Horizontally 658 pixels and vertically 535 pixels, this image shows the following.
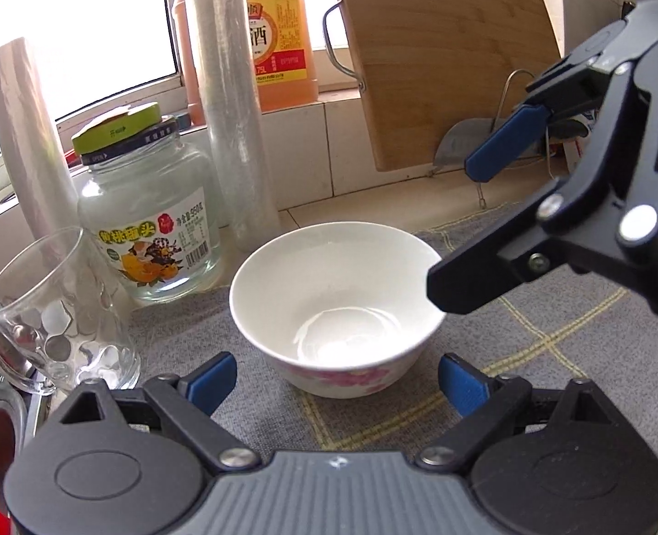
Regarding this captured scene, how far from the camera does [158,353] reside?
211 millimetres

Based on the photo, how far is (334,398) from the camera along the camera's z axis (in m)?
0.160

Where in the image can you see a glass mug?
[52, 315]

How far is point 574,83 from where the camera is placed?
10.0 cm

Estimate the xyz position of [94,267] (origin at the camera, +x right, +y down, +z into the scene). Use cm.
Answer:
(-13.5, -0.1, 16.3)

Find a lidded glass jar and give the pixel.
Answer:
(149, 215)

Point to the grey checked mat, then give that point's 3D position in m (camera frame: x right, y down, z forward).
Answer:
(571, 357), at (0.152, 0.056, 0.170)

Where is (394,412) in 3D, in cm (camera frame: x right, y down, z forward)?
(3.3, 7.5, 16.3)

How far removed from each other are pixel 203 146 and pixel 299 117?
0.110 meters

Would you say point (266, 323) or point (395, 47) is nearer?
point (266, 323)

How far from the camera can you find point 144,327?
0.233m

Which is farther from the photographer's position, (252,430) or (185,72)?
(185,72)

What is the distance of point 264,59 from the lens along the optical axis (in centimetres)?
28.2

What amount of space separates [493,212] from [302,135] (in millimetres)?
212

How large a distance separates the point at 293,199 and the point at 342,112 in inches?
4.28

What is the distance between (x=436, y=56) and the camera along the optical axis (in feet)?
0.903

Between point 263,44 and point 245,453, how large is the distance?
0.333m

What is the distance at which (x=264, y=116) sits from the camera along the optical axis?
0.309m

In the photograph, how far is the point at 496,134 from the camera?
0.484ft

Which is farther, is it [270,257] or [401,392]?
[270,257]
